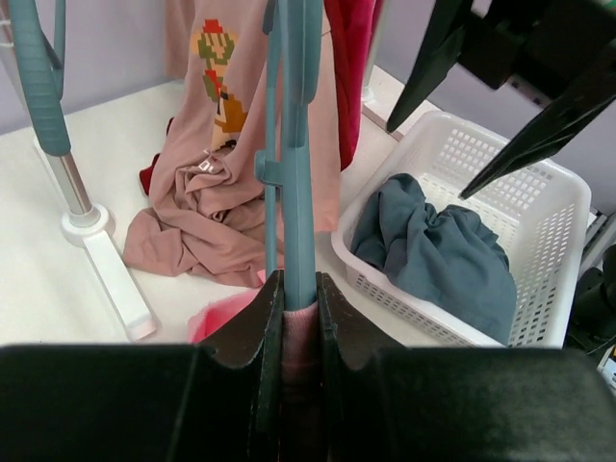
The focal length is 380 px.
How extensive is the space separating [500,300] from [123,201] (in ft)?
1.650

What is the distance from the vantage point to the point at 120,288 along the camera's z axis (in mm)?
438

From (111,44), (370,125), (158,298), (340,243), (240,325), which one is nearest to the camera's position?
(240,325)

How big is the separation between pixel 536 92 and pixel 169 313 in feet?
1.388

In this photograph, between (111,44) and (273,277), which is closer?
(273,277)

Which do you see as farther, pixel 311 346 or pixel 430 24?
pixel 430 24

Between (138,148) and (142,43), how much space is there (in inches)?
7.76

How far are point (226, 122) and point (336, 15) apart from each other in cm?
15.8

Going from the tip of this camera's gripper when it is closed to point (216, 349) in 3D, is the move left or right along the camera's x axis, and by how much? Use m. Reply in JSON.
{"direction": "left", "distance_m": 0.017}

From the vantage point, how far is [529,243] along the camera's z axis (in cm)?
56.4

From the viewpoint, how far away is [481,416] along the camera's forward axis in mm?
30

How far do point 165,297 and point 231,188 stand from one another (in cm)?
15.8

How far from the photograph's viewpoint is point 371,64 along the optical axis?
0.680 meters

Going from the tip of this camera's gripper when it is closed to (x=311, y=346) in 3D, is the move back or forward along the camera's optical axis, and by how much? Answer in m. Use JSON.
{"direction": "back", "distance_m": 0.040}

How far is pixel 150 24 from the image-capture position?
62.8cm

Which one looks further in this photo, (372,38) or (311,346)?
(372,38)

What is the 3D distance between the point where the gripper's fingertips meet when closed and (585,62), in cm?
21.2

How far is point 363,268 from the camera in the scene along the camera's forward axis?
402 mm

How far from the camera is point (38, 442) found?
0.029m

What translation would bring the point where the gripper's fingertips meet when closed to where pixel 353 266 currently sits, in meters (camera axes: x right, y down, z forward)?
(0.049, 0.014, 0.253)

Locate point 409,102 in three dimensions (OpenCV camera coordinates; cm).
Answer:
(7.2, -9.5, 26.9)

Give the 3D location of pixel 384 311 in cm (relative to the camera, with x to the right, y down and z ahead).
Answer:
(9.8, 10.0, 48.9)

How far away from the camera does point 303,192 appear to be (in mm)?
126

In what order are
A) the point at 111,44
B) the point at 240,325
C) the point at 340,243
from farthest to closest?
1. the point at 111,44
2. the point at 340,243
3. the point at 240,325

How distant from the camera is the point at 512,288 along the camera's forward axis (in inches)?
16.41

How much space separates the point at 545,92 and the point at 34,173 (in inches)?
24.88

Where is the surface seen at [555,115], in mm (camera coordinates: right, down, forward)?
(144, -69, 217)
